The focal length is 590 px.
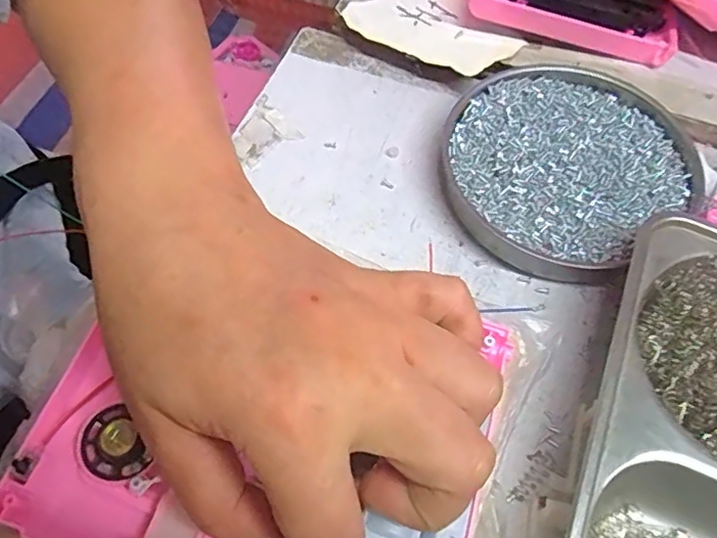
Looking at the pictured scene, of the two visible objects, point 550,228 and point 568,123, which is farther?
point 568,123

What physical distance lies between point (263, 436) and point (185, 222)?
0.221ft

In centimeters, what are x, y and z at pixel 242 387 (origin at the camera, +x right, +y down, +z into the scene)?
(-3.0, 3.1, 15.3)

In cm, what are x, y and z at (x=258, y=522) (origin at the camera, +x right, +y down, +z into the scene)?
(-3.1, 7.7, 17.9)

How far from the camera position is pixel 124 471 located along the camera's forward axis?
0.707 ft

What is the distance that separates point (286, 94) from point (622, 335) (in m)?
0.238

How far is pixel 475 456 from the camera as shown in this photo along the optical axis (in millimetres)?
161

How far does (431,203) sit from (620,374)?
13.6cm

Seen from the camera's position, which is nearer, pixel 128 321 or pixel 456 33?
pixel 128 321

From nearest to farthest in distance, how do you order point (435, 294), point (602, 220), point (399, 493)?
1. point (399, 493)
2. point (435, 294)
3. point (602, 220)

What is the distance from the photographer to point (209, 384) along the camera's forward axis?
0.510 ft

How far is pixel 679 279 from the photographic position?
0.877ft

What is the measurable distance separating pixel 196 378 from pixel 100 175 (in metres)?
0.074

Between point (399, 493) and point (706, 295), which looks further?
point (706, 295)

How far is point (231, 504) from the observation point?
0.176 meters

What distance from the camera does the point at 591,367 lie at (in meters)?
0.289

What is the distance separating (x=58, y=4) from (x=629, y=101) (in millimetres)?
301

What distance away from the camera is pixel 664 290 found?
0.268 meters

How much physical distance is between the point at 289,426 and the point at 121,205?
0.280 ft

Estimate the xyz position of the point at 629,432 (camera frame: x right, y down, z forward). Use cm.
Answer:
(10.6, 6.4, 23.1)

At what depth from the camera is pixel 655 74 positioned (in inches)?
14.66

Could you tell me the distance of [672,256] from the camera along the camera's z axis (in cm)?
27.1

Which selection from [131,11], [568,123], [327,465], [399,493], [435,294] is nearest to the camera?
[327,465]
